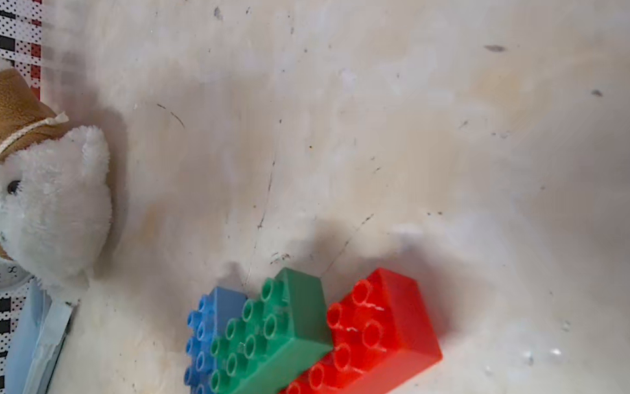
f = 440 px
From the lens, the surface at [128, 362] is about 35.4 cm away.
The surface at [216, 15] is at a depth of 28.2 cm.
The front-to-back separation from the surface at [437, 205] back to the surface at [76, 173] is 17.6 cm.
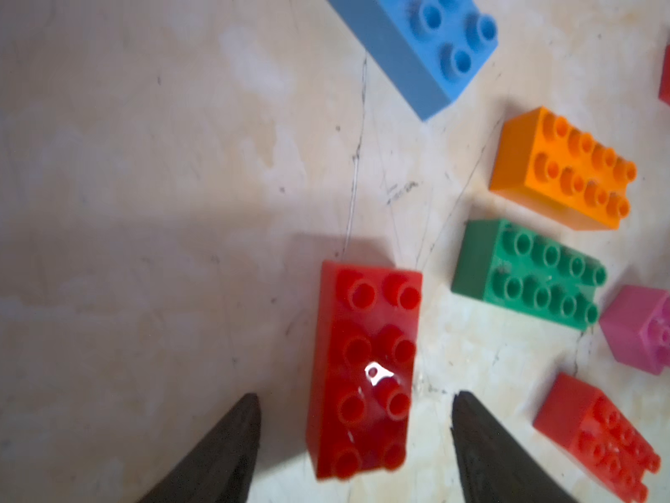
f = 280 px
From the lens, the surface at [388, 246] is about 11.1 cm away.
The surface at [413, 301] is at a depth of 9.2 cm.
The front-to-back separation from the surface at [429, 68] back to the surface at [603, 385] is 6.3 cm.
